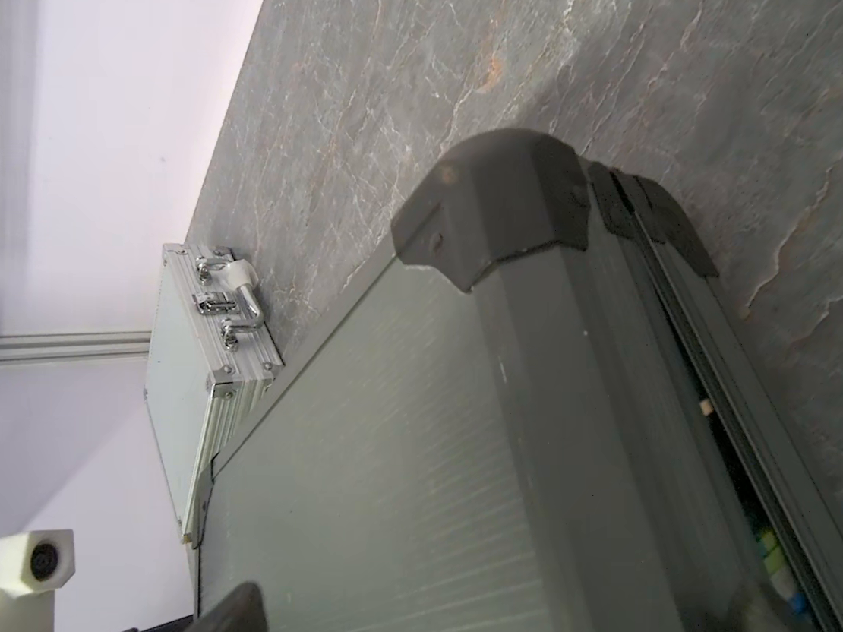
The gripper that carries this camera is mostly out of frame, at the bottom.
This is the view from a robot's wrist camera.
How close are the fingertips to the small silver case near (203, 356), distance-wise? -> 42.0 cm.
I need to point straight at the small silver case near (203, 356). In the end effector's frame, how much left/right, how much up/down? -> Left 25.0 cm, down 12.8 cm.
